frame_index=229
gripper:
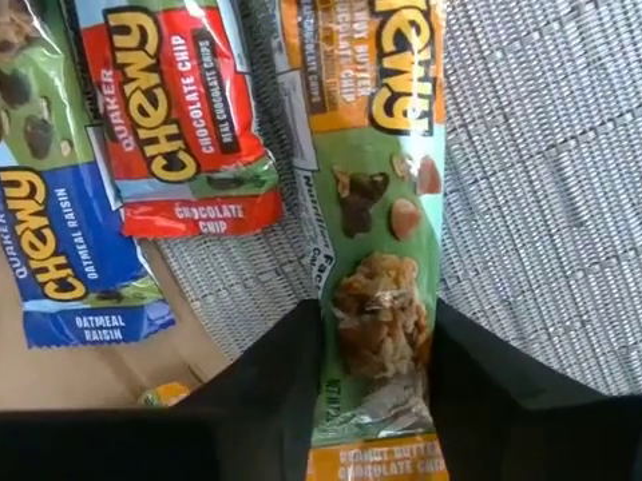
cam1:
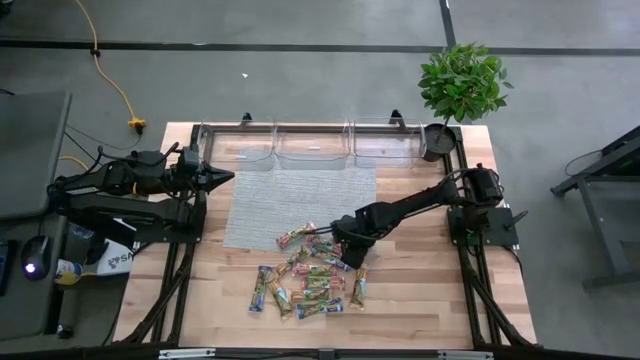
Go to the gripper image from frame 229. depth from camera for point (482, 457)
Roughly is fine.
7 centimetres
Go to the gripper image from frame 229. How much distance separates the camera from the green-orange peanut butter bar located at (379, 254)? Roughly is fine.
8 centimetres
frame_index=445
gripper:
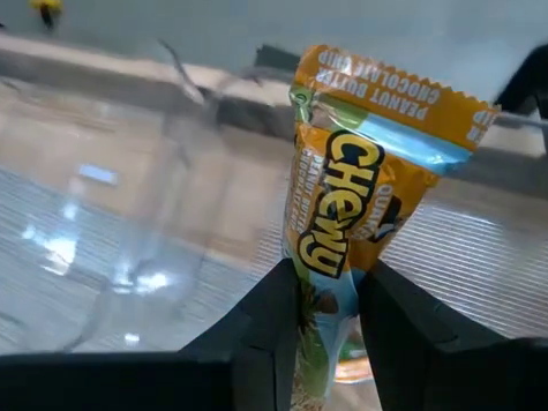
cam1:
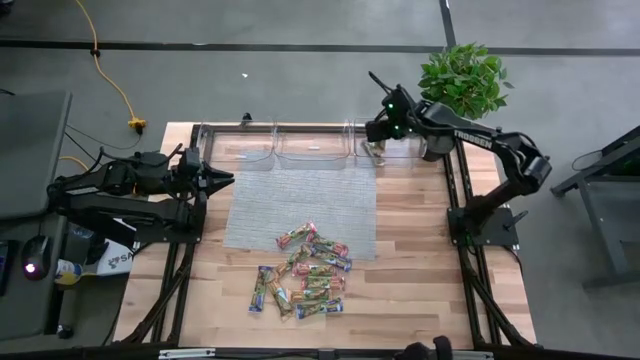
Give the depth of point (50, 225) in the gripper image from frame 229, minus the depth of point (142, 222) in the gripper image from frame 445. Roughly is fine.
-20 centimetres
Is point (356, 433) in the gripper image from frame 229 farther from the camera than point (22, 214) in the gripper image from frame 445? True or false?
false
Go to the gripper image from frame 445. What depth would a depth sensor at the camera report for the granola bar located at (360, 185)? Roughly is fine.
8 centimetres
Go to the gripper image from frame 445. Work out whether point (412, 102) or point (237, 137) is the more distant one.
point (237, 137)
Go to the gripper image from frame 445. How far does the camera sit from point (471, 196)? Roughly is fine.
24 centimetres
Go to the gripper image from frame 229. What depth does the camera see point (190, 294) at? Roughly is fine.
12 centimetres
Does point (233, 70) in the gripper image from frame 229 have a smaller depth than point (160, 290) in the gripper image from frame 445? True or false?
true
